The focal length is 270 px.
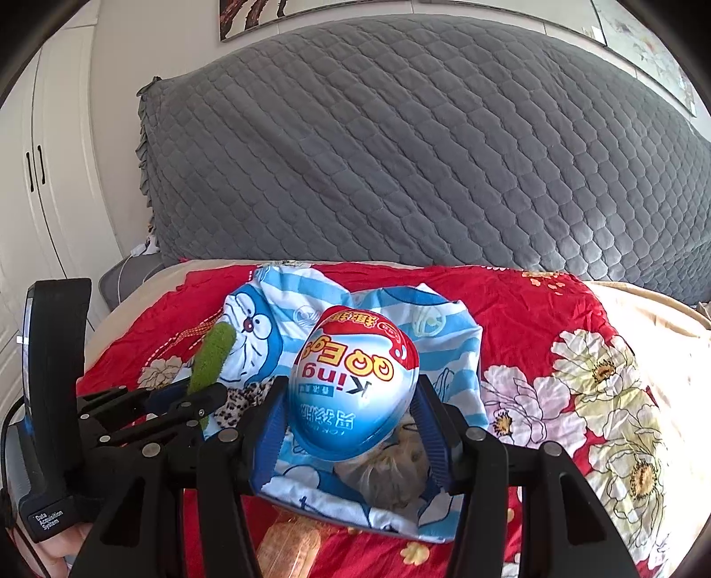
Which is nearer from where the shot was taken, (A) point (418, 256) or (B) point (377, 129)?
(B) point (377, 129)

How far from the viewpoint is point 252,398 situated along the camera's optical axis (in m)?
0.257

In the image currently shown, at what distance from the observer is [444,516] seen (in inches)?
5.05

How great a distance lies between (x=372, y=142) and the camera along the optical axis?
17.53 inches

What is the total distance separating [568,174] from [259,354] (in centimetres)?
64.3

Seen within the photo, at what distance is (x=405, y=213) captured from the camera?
49.6cm

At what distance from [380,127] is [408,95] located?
8.9cm

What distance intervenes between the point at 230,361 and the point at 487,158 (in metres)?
0.538

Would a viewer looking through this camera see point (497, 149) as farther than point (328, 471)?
Yes

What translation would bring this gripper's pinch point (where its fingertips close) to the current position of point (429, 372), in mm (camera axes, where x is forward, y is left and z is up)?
(154, -82, -30)

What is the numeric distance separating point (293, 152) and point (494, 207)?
1.358 ft

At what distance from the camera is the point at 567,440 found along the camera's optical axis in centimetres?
17.5

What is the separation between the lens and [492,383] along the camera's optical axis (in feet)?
0.844

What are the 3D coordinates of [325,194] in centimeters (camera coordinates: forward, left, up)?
(51.3, 5.7, 23.5)

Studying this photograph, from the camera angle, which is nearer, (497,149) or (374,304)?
(374,304)

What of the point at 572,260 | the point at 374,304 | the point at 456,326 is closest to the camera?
the point at 456,326

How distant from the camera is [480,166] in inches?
16.41

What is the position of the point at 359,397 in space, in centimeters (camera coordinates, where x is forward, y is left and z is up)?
(8.8, -0.2, -2.9)

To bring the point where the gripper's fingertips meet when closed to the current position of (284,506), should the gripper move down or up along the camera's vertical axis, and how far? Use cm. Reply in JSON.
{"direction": "down", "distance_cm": 11.4}

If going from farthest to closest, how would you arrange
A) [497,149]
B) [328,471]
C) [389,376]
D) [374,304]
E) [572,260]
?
[572,260], [497,149], [374,304], [328,471], [389,376]

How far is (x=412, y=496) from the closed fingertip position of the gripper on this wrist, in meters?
0.112

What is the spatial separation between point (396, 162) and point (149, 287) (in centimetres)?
63.8

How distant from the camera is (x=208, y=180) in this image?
545mm

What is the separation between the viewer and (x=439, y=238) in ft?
1.644

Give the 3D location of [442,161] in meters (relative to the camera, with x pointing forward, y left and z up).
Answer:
(0.432, -0.165, 0.278)

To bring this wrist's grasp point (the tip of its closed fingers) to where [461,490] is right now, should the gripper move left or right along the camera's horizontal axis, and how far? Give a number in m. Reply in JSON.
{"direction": "right", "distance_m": 0.029}

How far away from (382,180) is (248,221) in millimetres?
319
